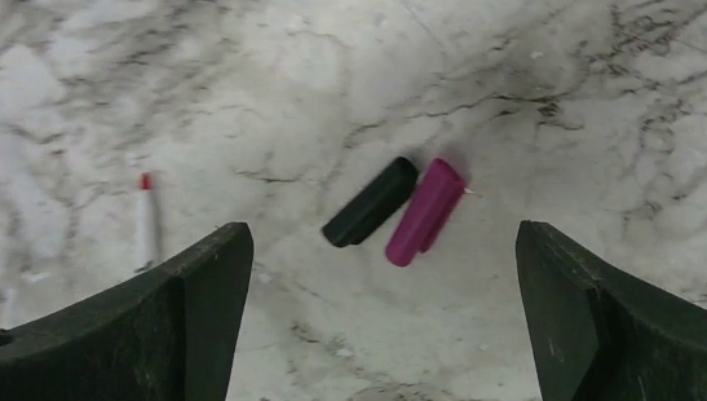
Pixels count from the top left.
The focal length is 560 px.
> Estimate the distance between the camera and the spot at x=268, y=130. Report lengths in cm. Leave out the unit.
21.2
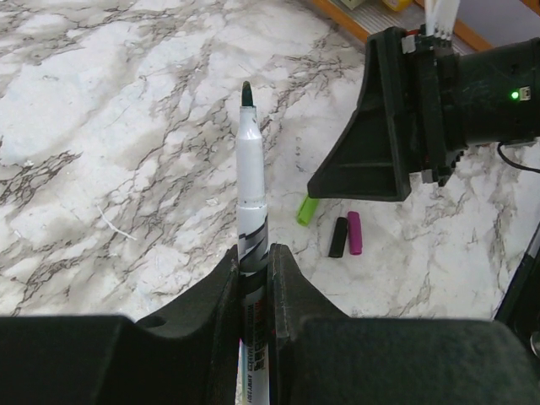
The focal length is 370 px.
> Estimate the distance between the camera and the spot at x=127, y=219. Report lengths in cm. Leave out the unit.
29.5
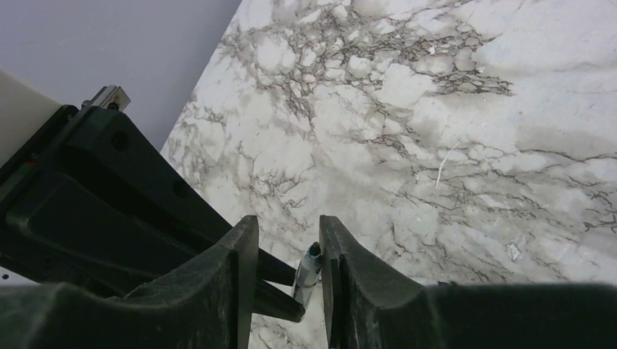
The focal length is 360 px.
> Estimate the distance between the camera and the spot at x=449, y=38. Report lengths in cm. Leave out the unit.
31.6
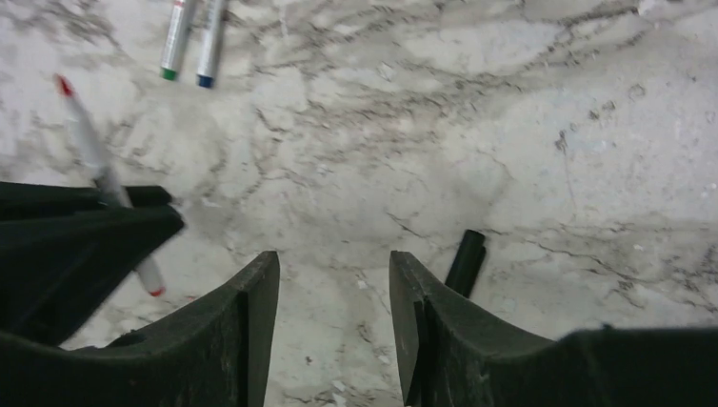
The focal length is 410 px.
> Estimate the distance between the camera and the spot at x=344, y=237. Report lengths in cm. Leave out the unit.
24.8
